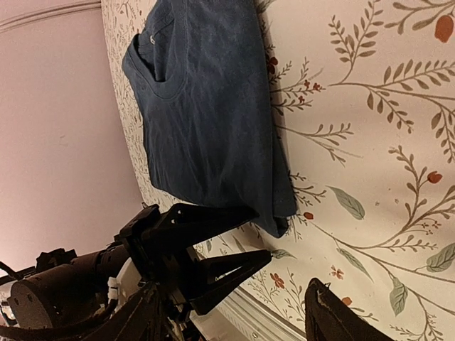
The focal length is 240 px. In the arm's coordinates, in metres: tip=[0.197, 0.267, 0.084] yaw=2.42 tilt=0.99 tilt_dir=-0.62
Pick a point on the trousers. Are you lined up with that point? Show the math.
Trousers: pixel (207, 106)
Spot straight below the gripper: (340, 220)
Gap right in the image ≈ -0.113 m
Gap up in the image ≈ 0.043 m
Image right, in the arm's axes = (cos(yaw), sin(yaw)) = (cos(2.42), sin(2.42)) = (-0.751, 0.661)
Image up, in the arm's axes = (-sin(yaw), cos(yaw)) = (-0.661, -0.751)
Move = gap right × image right + gap up × image up = -0.113 × (-0.751, 0.661) + 0.043 × (-0.661, -0.751) = (0.056, -0.107) m
Target = tip + move = (0.197, 0.267) + (0.056, -0.107) = (0.253, 0.160) m
Distance to move = √(0.056² + (-0.107)²) = 0.121 m
Lined up (within 0.02 m)? 0.121 ≥ 0.02, so no
